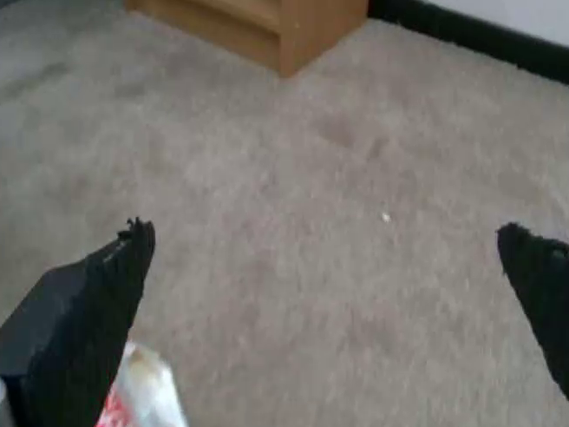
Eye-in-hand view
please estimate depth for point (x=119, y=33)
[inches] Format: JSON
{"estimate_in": 31.1}
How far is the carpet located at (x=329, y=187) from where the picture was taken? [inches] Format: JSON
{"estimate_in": 20.7}
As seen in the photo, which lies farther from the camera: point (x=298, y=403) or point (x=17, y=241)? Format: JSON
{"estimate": "point (x=17, y=241)"}
